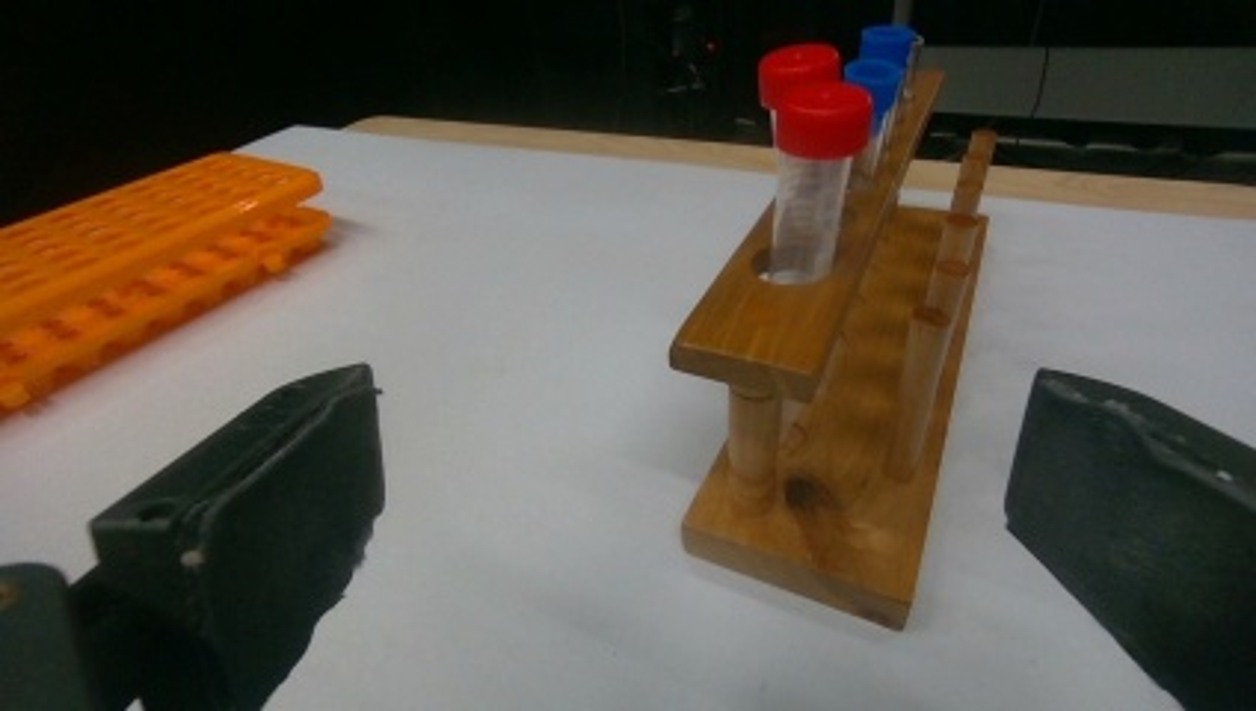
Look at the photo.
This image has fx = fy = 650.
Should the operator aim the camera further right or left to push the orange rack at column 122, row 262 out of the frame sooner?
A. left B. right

B

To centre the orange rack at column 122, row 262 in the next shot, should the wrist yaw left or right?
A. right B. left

B

